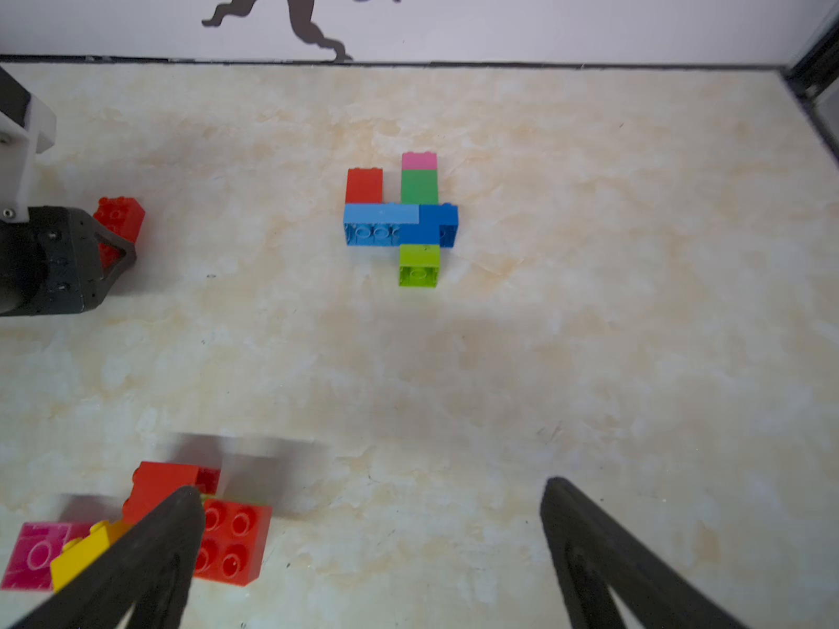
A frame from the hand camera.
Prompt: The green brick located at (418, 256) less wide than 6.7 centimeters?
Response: Yep

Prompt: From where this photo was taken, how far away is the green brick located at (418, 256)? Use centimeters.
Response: 27.6 centimeters

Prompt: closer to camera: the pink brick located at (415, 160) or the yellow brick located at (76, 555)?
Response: The yellow brick

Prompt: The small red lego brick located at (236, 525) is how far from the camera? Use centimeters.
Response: 18.1 centimeters

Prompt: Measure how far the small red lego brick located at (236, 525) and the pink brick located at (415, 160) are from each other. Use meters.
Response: 0.289 meters

